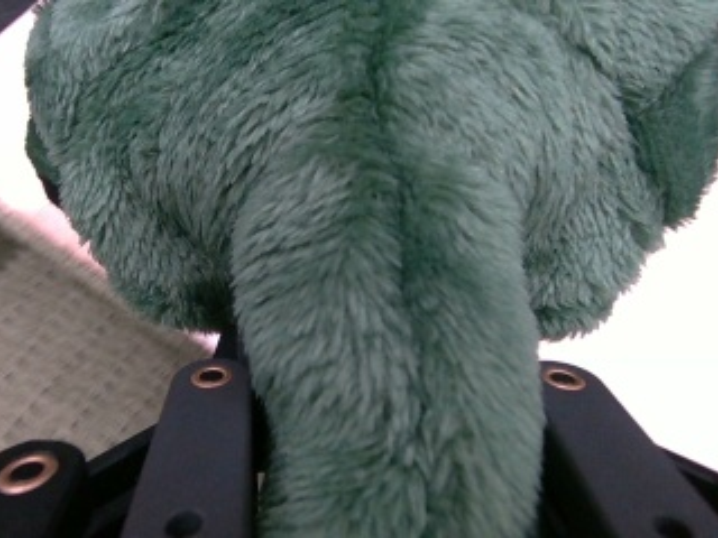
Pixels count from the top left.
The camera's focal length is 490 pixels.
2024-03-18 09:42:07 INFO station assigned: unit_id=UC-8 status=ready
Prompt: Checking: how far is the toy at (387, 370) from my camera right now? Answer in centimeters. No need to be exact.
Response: about 6 cm

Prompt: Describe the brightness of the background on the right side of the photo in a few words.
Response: Very bright, washed-out white

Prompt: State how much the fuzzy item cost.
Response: I can't tell what it cost from a photo.

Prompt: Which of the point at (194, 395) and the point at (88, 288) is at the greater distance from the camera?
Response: the point at (88, 288)

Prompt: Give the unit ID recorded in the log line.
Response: UC-8

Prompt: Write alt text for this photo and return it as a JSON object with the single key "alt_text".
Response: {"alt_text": "Close-up of a fluffy green plush object between black gripper fingers with copper-coloured rings"}

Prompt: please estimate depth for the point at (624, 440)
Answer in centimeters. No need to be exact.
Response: about 7 cm

